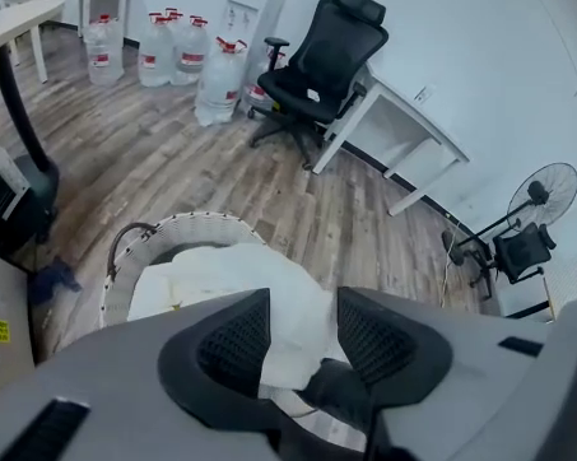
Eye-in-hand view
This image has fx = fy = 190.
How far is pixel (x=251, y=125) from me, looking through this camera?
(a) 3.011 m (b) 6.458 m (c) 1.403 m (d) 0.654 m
(c)
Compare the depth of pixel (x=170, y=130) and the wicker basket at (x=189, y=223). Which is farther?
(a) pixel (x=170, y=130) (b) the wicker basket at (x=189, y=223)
(a)
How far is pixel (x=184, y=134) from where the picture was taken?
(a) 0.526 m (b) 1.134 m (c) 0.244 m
(b)
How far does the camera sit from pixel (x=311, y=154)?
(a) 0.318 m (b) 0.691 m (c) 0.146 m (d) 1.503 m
(d)
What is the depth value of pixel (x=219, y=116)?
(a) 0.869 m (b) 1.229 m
(b)
